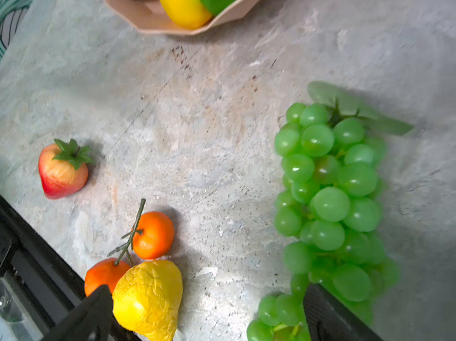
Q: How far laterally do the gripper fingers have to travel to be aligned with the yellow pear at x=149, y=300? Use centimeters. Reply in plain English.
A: The lateral offset of the yellow pear at x=149, y=300 from the gripper fingertips is 4.1 centimeters left.
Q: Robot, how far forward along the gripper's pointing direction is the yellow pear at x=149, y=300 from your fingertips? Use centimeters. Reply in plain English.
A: Along where the gripper points, the separation between its tips and the yellow pear at x=149, y=300 is 4.0 centimeters.
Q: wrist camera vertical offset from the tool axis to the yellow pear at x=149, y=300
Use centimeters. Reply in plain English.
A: Relative to where the jaws point in the wrist view, the yellow pear at x=149, y=300 is 6.1 centimeters down.
